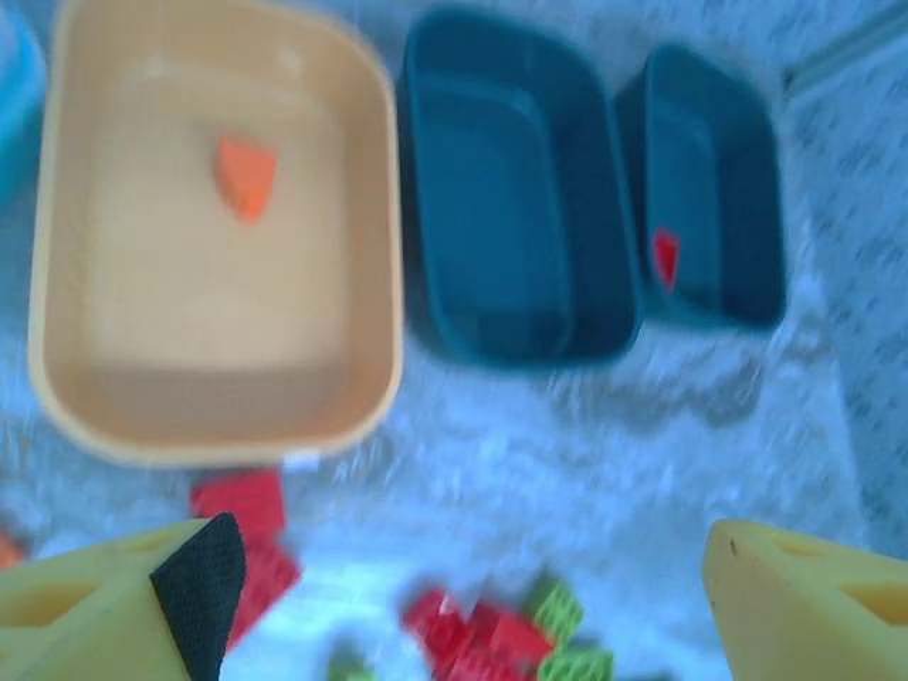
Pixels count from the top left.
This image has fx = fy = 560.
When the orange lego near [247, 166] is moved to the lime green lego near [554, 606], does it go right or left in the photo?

Right

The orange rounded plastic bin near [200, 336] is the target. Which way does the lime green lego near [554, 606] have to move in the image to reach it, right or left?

Left

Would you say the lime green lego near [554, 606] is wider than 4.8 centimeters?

No

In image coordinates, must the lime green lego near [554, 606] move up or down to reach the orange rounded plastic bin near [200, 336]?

Up

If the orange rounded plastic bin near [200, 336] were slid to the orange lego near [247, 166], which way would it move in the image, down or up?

Up

